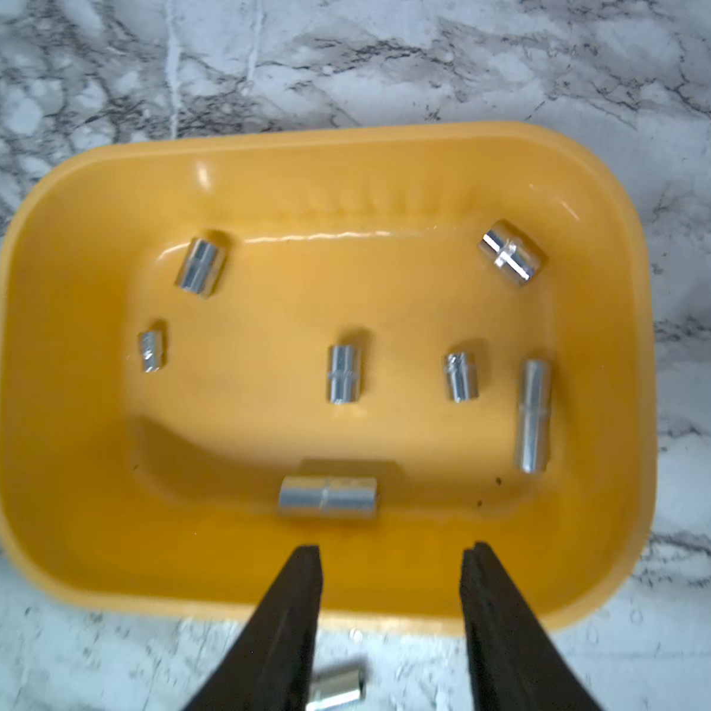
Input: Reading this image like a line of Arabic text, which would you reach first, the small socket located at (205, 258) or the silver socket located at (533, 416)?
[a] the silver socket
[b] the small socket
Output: [a]
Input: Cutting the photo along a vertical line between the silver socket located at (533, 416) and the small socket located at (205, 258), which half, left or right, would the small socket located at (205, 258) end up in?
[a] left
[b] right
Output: [a]
